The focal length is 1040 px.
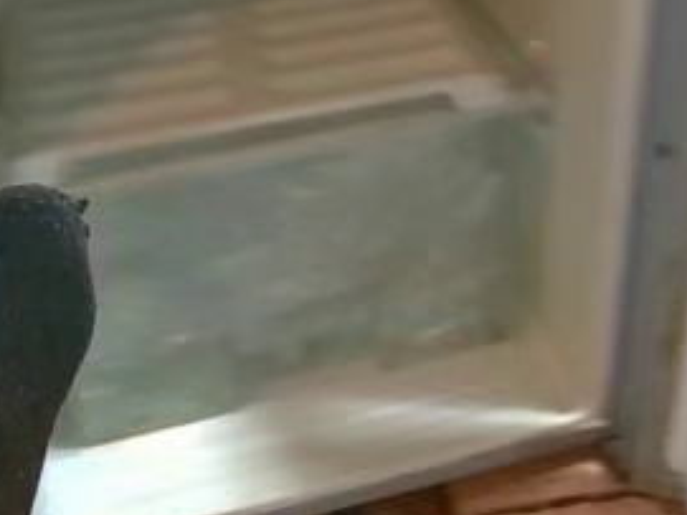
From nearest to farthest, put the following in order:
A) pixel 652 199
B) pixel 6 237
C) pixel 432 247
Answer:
pixel 6 237
pixel 652 199
pixel 432 247

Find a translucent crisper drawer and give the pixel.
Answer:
(269, 249)

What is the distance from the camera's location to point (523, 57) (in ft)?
2.154

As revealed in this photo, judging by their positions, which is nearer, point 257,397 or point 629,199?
point 629,199

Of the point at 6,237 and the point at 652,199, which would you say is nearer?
the point at 6,237

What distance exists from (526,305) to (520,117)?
0.168m

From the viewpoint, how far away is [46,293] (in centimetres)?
9.0

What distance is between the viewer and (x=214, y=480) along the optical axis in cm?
73.5

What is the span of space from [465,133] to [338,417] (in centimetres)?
22.6

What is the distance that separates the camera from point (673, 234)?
23.18 inches

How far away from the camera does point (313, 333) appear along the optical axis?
77.1 centimetres

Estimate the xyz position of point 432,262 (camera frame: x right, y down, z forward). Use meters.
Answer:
(0.064, 0.003, 0.749)

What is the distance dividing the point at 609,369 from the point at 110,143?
1.185 ft

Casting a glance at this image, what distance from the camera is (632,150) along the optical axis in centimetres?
57.6

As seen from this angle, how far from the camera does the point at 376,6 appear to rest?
0.720 meters

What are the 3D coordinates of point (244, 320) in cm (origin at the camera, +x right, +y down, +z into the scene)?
(-7.1, 4.5, 74.8)

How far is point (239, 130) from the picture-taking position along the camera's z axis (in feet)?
2.113

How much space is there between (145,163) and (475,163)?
21.8cm
